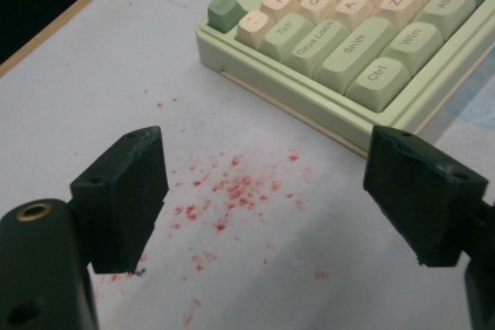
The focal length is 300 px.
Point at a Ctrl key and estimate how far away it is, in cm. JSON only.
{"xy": [384, 77], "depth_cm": 12.3}
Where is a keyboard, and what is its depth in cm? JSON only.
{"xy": [360, 63], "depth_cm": 13.2}
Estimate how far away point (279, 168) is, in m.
0.153
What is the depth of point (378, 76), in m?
0.124
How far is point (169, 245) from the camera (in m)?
0.152
